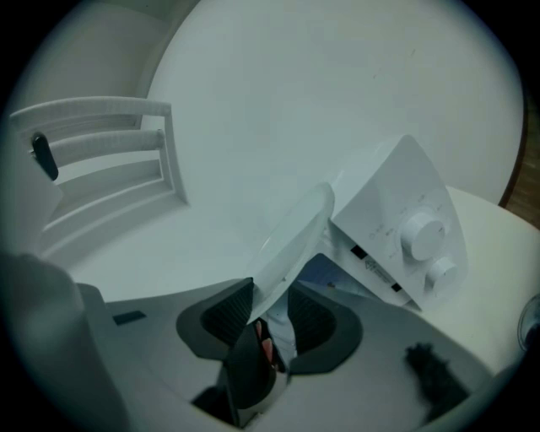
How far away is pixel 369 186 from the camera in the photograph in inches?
3.14

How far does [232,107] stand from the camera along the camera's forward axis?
43.4cm

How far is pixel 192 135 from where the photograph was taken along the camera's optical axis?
1.821 feet

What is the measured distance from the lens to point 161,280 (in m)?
0.406

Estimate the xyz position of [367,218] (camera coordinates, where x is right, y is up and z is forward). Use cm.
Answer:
(7.7, -0.2, 8.7)

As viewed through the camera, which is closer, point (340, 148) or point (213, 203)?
point (340, 148)

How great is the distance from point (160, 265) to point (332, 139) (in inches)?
33.50

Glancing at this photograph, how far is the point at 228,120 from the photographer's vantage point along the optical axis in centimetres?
46.3

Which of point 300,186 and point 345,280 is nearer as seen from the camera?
point 345,280

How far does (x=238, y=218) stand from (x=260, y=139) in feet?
1.256

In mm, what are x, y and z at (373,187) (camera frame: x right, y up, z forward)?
(76, 20, 79)

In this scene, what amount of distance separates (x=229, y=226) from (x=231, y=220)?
0.144 ft

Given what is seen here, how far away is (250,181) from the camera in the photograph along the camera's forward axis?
0.538 m

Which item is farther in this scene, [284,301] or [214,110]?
[214,110]

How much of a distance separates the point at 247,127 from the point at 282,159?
0.198 meters

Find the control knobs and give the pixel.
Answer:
(422, 234)

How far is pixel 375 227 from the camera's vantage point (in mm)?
87

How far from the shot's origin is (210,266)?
588 mm
